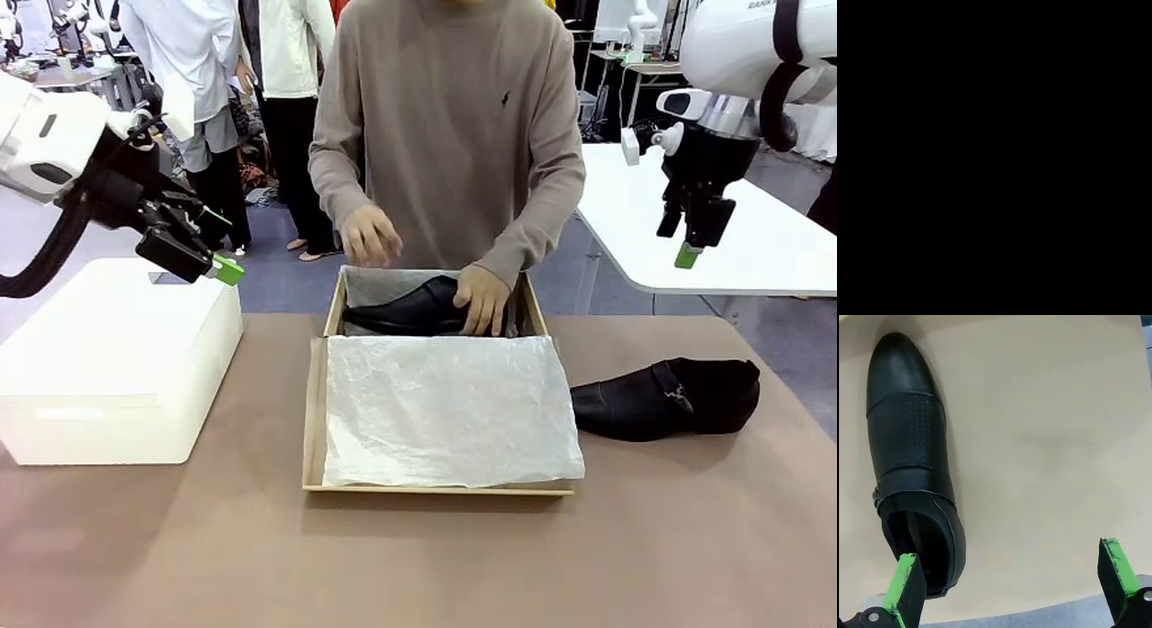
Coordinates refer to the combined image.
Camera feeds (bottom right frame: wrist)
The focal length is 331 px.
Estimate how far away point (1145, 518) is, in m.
0.402
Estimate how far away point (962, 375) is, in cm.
35.3
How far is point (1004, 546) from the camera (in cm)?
40.1
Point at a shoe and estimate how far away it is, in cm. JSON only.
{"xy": [913, 465], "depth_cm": 28.9}
